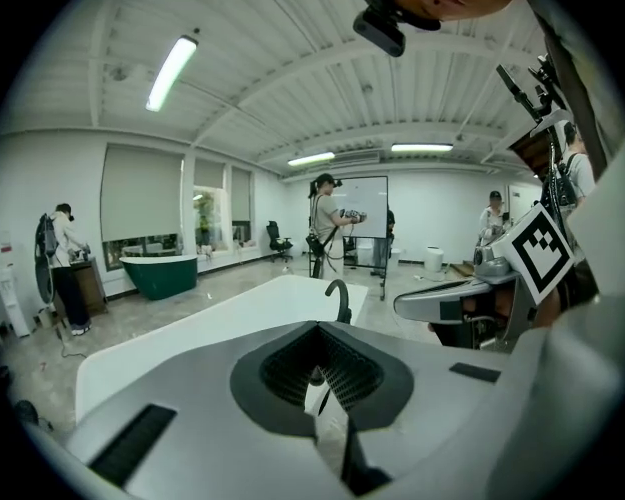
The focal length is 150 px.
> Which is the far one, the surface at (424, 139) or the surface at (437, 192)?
the surface at (437, 192)
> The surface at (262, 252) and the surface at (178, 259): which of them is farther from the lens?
the surface at (262, 252)
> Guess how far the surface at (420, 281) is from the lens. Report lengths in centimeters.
about 248 cm
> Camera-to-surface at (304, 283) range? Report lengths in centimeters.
about 124 cm
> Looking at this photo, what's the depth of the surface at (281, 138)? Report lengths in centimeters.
about 259 cm
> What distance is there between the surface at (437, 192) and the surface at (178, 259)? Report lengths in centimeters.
about 564 cm
